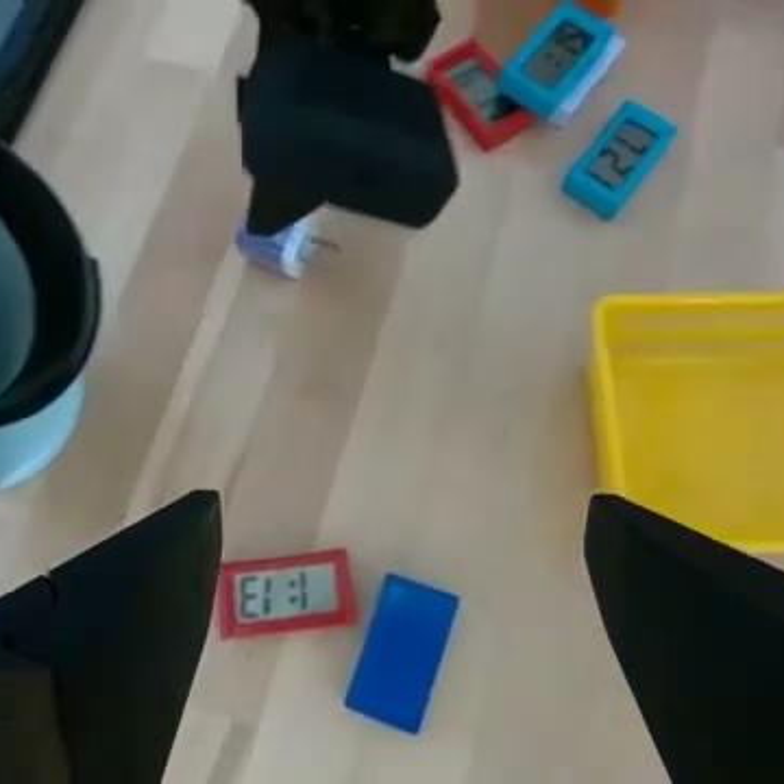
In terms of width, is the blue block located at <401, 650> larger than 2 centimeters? Yes
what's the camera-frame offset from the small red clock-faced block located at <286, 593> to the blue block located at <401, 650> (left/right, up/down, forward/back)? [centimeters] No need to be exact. Right by 5 centimeters / down by 2 centimeters / back by 1 centimeter
